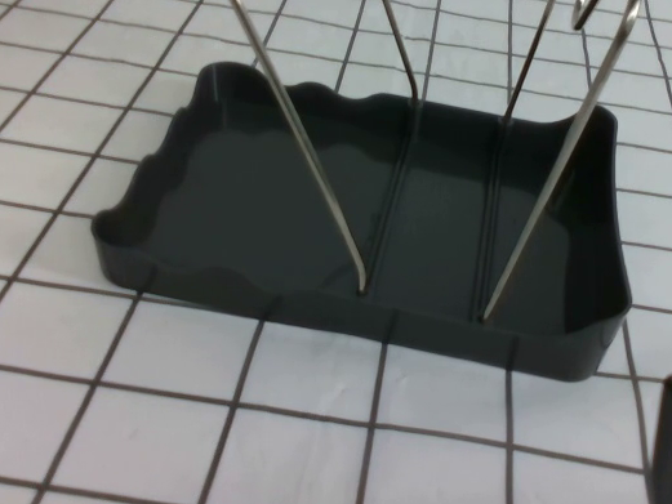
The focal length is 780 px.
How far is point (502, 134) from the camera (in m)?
0.425
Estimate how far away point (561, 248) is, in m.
0.385
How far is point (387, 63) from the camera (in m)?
0.486
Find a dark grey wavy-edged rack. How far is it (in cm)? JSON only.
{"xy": [222, 226], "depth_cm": 36.4}
